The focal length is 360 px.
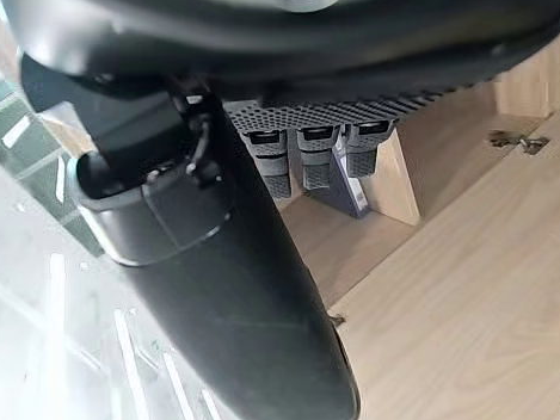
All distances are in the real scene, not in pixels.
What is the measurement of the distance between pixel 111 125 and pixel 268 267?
0.037m

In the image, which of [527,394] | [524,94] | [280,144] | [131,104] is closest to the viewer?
[131,104]

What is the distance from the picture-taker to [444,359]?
0.522 metres

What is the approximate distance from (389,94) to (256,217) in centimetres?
3.2

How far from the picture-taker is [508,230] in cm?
62.1

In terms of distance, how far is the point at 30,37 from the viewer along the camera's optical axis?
51 mm

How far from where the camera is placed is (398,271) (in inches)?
25.35

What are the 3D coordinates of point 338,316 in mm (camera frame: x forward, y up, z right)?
(628, -188, 103)

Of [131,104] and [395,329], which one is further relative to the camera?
[395,329]

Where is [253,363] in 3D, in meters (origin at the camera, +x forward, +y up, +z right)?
(0.078, -0.034, -0.006)

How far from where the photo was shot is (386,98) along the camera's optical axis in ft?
0.225

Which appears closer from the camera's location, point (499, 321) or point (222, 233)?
point (222, 233)

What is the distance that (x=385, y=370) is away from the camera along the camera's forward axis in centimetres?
54.0

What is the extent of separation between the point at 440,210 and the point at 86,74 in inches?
28.48

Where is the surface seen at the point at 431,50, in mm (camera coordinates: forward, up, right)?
(54, 23, 22)

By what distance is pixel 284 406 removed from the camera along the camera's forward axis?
87mm

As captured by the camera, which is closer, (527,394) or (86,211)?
(86,211)

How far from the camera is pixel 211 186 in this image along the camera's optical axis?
62 millimetres

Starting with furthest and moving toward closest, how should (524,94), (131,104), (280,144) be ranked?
(524,94) → (280,144) → (131,104)

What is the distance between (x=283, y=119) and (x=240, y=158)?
1.14 inches

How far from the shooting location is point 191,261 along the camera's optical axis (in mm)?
65

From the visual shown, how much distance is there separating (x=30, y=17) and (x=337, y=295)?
0.662 metres

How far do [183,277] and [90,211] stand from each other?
0.020 m
